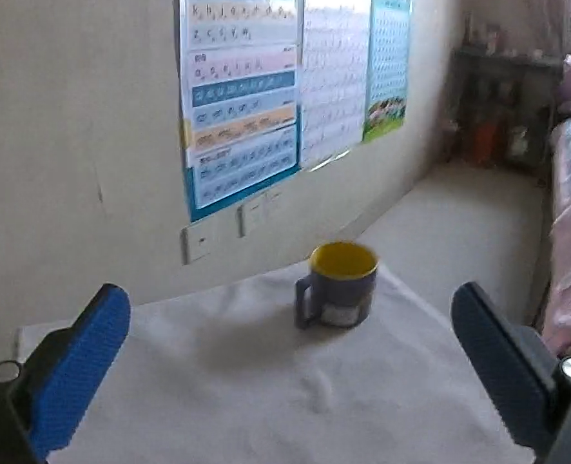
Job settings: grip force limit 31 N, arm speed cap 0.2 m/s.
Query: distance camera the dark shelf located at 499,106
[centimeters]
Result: ~214.1 centimetres
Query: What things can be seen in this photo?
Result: A mug on a pale-covered surface, colourful charts and switch or socket plates on the wall, a dark shelf in the background, pink fabric at the right, and two gripper fingers.
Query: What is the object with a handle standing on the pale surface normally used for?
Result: Holding drinks
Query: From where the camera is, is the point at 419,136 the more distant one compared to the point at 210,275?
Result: yes
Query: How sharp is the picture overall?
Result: The picture is somewhat soft and blurry, especially in the background.
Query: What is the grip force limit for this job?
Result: 31 N
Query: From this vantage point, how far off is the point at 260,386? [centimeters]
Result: ~40.9 centimetres
